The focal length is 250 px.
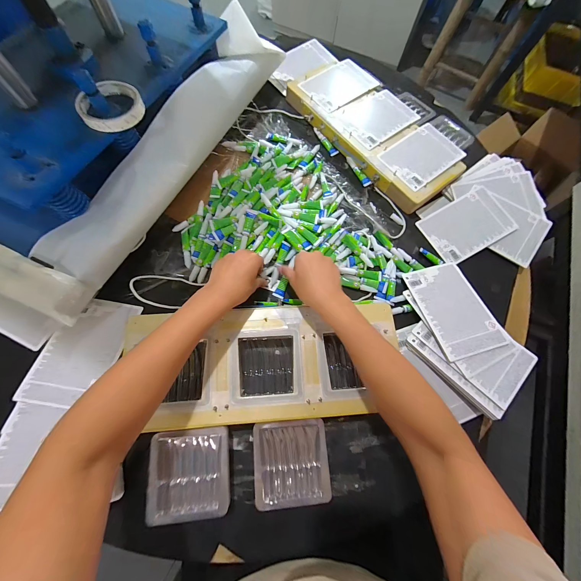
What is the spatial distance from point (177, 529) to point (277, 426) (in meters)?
0.183

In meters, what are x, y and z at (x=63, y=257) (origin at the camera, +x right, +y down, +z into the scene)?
(-0.332, -0.049, 0.368)

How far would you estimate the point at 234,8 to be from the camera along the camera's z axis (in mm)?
475

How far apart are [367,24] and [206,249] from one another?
7.869ft

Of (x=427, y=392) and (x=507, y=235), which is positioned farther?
(x=507, y=235)

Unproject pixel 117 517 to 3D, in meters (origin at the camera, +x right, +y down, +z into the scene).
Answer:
(-0.229, 0.301, 0.334)

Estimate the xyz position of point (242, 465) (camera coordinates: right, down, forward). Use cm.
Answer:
(-7.1, 25.9, 37.1)

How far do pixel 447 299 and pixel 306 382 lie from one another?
293 millimetres

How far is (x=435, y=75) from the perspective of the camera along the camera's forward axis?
195.7 centimetres

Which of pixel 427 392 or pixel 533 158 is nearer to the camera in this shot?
pixel 427 392

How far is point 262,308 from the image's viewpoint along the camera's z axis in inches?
16.33

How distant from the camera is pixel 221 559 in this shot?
1.124ft

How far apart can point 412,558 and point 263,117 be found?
0.857m

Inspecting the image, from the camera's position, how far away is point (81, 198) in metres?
0.394

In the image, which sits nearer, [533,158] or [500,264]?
[500,264]

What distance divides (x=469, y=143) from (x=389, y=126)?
0.674 ft

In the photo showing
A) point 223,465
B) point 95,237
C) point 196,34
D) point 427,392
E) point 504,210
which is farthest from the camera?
point 504,210

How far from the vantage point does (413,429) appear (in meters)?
0.287

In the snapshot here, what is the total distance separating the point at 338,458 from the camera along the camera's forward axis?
380 mm

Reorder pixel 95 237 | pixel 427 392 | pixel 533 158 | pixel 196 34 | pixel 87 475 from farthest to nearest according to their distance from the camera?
pixel 533 158 > pixel 196 34 > pixel 95 237 > pixel 427 392 > pixel 87 475

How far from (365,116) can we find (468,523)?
686 mm

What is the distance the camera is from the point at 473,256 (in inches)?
19.83

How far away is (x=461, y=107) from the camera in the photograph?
6.076 feet
